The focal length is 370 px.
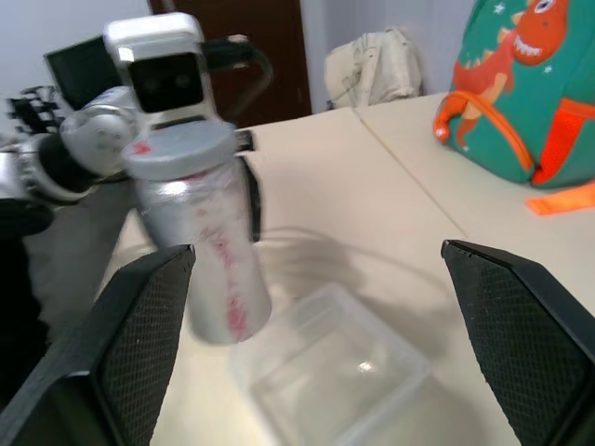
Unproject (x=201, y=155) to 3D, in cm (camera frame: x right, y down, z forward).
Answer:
(-4.4, -3.0, 16.9)

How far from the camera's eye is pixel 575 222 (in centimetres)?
38.8

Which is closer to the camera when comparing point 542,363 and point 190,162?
point 542,363

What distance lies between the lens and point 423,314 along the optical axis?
1.021 feet

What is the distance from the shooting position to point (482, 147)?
0.48 metres

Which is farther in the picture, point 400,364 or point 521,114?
point 521,114

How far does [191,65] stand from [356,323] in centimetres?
23.4

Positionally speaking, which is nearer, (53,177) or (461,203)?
(53,177)

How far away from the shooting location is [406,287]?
340 mm

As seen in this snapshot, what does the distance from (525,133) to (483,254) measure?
42.8 cm

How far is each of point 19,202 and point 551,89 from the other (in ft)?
1.78

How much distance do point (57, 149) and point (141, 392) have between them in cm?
30.3

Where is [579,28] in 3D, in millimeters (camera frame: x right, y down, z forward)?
(293, -198, 375)

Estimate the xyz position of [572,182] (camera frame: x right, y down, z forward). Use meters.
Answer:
(0.325, -0.044, 0.424)

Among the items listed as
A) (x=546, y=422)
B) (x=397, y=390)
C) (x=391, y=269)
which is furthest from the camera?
(x=391, y=269)

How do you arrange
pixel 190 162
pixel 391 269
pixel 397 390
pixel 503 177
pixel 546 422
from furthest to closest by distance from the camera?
pixel 503 177, pixel 391 269, pixel 397 390, pixel 190 162, pixel 546 422

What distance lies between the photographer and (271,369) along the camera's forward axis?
11.31 inches

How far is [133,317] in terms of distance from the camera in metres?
0.06

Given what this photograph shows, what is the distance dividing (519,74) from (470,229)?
0.20 meters

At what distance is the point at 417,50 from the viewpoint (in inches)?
47.69

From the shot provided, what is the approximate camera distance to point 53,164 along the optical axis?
0.30 m

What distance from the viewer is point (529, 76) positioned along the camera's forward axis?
0.42 metres

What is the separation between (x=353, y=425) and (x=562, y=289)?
0.22 meters
